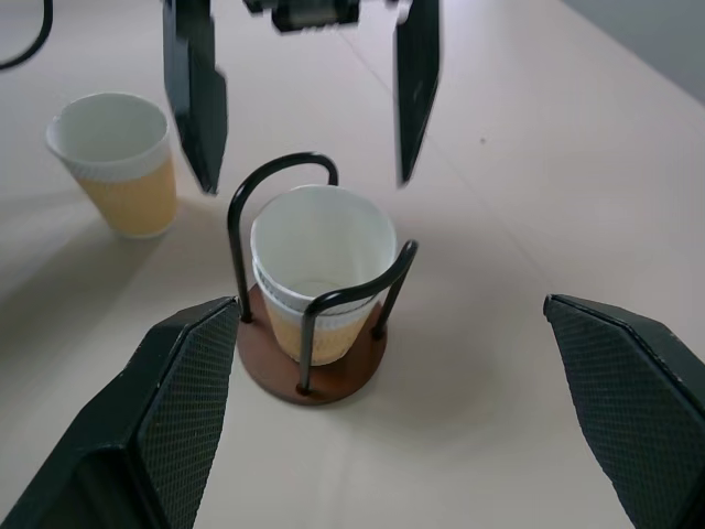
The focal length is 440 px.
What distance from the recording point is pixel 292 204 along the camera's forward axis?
0.757 feet

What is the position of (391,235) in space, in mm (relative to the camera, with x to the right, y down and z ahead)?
(23, -15, 226)

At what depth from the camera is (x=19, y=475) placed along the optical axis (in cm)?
23.8

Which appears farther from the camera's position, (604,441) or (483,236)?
(483,236)

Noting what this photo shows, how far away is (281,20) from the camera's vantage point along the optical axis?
0.170 metres

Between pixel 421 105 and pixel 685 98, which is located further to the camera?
pixel 685 98

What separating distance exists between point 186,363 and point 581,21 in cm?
78.9

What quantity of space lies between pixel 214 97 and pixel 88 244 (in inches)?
8.53

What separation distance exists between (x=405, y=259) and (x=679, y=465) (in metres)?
0.138

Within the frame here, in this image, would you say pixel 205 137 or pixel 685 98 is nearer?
pixel 205 137

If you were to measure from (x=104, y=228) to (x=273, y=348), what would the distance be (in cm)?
16.9

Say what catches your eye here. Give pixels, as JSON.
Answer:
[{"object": "wire cup holder", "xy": [332, 380]}]

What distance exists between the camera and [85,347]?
281 mm

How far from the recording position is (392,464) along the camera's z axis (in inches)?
10.42

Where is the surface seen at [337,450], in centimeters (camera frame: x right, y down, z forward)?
(-0.6, 11.4, 26.6)

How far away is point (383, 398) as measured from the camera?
11.33 inches

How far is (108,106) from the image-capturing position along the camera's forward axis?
29.5 centimetres

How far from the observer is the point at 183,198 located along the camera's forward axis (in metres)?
0.360
